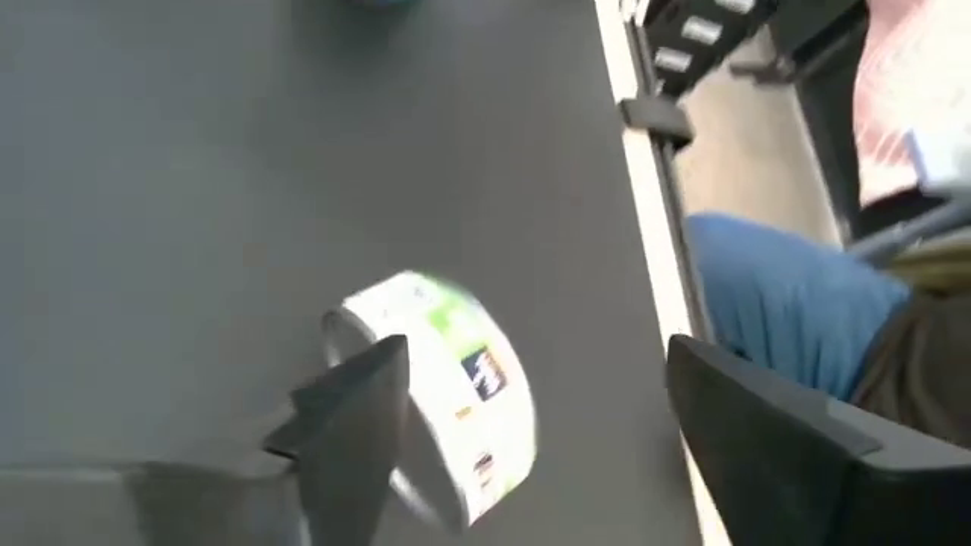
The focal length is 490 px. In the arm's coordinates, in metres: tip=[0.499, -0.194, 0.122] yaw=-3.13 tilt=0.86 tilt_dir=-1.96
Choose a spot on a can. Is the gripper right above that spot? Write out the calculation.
Can: at (440, 399)
Where the gripper would land: (481, 389)
Error right in the picture ≈ -0.011 m
Error up in the picture ≈ -0.003 m
Picture right, in the arm's axes = (cos(yaw), sin(yaw)) = (cos(-3.13), sin(-3.13)) = (-1.000, -0.012)
Picture up, in the arm's axes = (-sin(yaw), cos(yaw)) = (0.012, -1.000)
Move = error right × picture right + error up × picture up = -0.011 × (-1.000, -0.012) + (-0.003) × (0.012, -1.000) = (0.011, 0.003) m
Goal = tip + move = (0.499, -0.194) + (0.011, 0.003) = (0.510, -0.191) m
Distance to move = √(0.011² + 0.003²) = 0.011 m
Lined up (within 0.02 m)? 0.011 < 0.02, so yes
